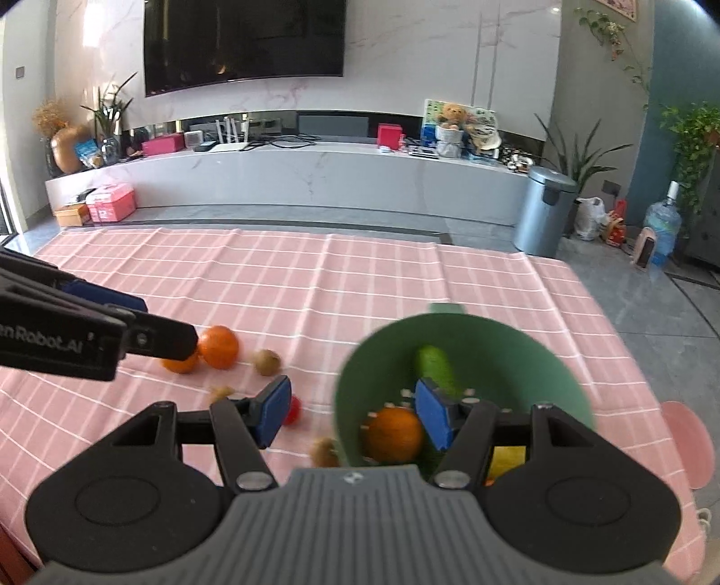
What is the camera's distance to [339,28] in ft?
4.020

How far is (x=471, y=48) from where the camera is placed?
1.294m

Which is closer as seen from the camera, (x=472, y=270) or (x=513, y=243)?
(x=472, y=270)

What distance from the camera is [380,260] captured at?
498mm

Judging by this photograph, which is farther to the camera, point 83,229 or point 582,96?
point 83,229

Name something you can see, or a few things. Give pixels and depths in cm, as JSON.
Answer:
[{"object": "bowl", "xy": [517, 355], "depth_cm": 26.3}]

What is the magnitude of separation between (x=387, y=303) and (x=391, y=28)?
5.380ft

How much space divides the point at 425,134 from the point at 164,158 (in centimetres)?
145.0

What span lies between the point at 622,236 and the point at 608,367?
1880 mm

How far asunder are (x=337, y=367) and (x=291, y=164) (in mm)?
1460

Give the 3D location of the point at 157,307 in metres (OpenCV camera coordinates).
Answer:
(-0.259, 0.005, 0.385)

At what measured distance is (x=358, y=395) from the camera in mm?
247

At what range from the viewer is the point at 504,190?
1529 millimetres

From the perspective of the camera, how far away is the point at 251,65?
135.6 cm

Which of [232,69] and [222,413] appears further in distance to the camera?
[232,69]

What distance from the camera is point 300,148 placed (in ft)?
5.107

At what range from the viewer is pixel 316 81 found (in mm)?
1488

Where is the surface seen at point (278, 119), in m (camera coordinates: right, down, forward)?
(-0.433, -1.020, 1.638)
